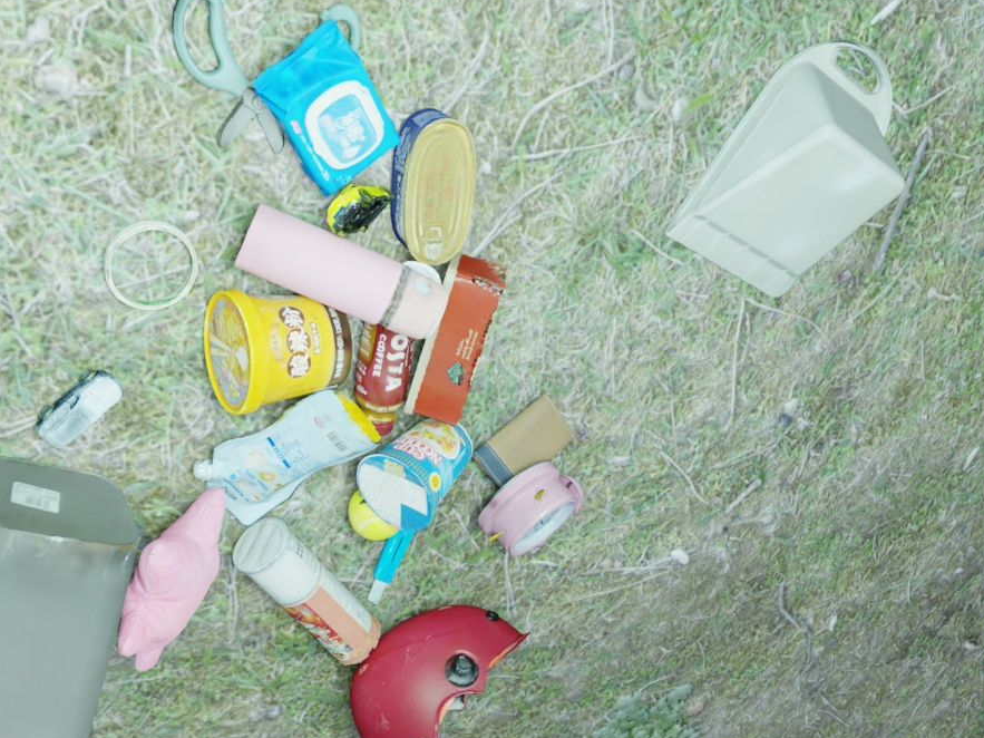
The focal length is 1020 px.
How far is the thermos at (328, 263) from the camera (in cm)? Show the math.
Opposite edges: (245, 233), (442, 317)
True size across the line of sight ≈ 20.3 cm
Size in pixels = √((442 − 245)² + (317 − 233)²) = 214 px
Depth = focal length × true size / size in pixels = 1020 × 20.3 / 214 = 96.8 cm
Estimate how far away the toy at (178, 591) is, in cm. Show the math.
Opposite edges: (219, 488), (126, 656)
True size across the line of sight ≈ 19.5 cm
Size in pixels = √((219 − 126)² + (656 − 488)²) = 192 px
Depth = focal length × true size / size in pixels = 1020 × 19.5 / 192 = 103.6 cm
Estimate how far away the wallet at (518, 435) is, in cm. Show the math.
Opposite edges: (487, 475), (561, 414)
True size across the line of sight ≈ 11.5 cm
Size in pixels = √((561 − 487)² + (475 − 414)²) = 96 px
Depth = focal length × true size / size in pixels = 1020 × 11.5 / 96 = 122.2 cm
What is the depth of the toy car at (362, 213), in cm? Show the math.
Opposite edges: (327, 207), (387, 207)
True size across the line of sight ≈ 5.6 cm
Size in pixels = 387 − 327 = 60 px
Depth = focal length × true size / size in pixels = 1020 × 5.6 / 60 = 95.2 cm
